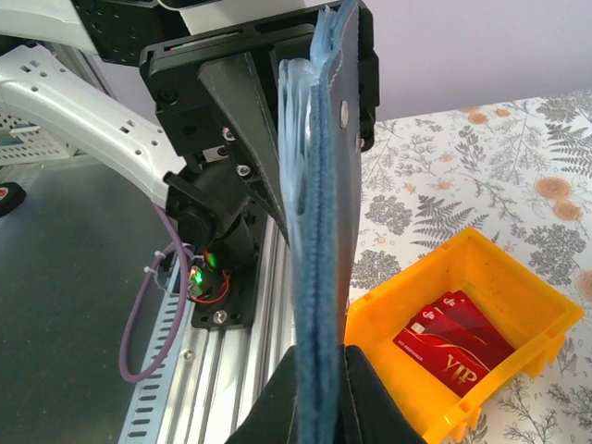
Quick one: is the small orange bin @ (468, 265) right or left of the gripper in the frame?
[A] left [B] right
B
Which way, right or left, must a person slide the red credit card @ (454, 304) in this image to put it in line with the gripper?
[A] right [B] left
B
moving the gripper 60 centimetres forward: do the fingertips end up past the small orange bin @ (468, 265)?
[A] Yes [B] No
A
